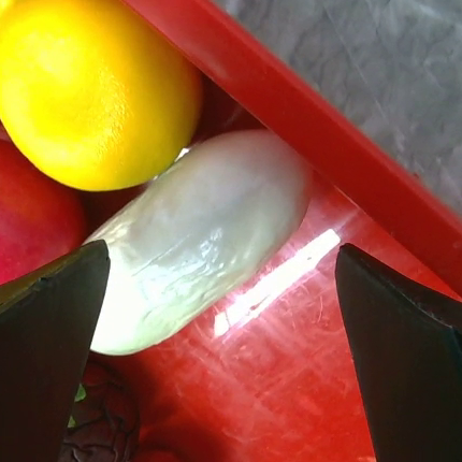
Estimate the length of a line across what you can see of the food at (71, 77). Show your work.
Actual size ≈ 7.1 cm
Edge pixels: (5, 17), (169, 164)
Size in pixels = √((169 - 5)² + (164 - 17)²) = 220 px
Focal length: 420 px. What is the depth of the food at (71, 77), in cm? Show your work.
Depth = focal length · actual size / size in pixels = 420 · 7.1 / 220 = 13.6 cm
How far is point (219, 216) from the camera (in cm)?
14.2
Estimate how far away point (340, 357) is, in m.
0.210
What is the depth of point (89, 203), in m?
0.212
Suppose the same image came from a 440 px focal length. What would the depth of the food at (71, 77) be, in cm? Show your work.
Depth = focal length · actual size / size in pixels = 440 · 7.1 / 220 = 14.2 cm
